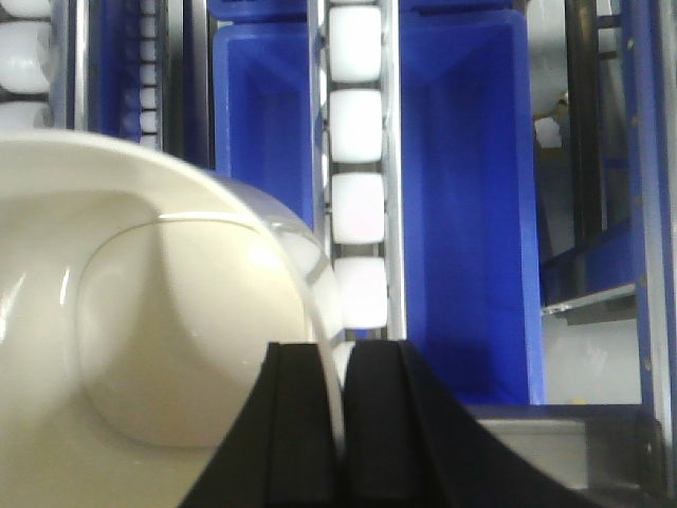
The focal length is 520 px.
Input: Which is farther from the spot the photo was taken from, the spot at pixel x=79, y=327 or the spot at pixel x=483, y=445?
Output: the spot at pixel x=79, y=327
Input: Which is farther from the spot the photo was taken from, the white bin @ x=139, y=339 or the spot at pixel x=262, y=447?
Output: the white bin @ x=139, y=339
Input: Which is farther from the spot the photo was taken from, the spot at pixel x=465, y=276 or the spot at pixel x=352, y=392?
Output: the spot at pixel x=465, y=276
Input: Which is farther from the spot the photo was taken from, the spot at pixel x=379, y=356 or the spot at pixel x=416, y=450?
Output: the spot at pixel x=379, y=356
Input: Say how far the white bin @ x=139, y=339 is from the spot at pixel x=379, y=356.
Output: 9.8 cm
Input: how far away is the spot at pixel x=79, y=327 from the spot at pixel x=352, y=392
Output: 11.5 cm
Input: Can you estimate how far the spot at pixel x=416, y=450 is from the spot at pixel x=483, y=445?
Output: 1.0 cm
